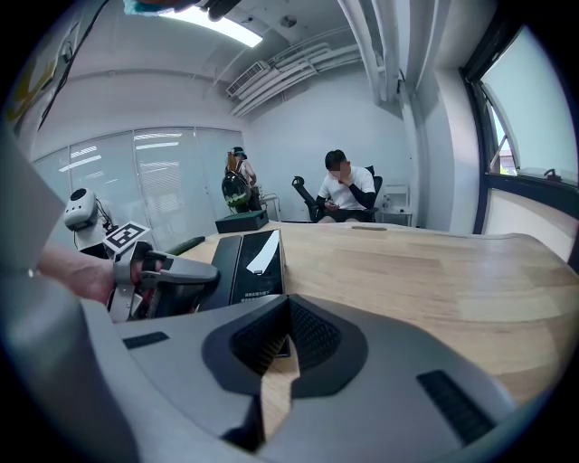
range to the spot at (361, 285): 20cm.
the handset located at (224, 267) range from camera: 19cm.
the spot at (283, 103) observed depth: 217cm.
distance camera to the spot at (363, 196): 100cm.
